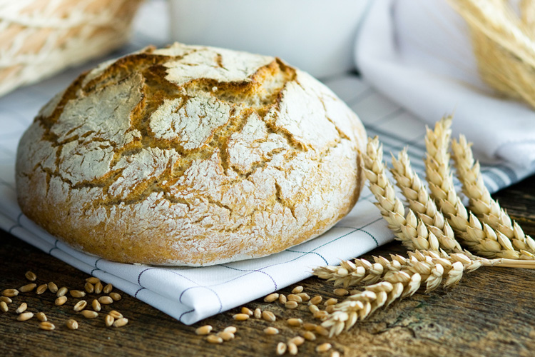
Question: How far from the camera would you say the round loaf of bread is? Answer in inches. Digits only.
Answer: 16.9

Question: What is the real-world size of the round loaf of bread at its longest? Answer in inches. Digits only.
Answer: 7.3

